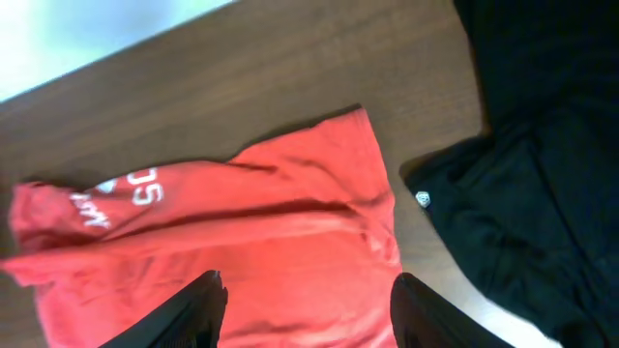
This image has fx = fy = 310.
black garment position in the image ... x=523, y=165
